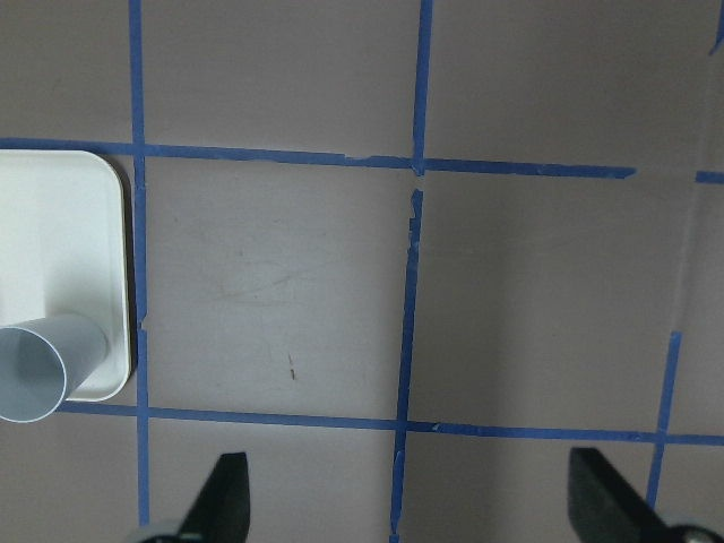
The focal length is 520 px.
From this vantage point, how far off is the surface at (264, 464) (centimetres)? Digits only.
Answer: 49
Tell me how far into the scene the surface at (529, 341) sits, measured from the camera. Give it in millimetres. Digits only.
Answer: 471
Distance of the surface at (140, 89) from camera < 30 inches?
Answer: Yes.
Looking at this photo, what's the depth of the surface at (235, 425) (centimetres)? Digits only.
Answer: 49
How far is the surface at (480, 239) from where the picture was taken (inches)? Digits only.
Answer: 18
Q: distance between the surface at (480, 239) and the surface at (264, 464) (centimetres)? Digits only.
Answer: 29
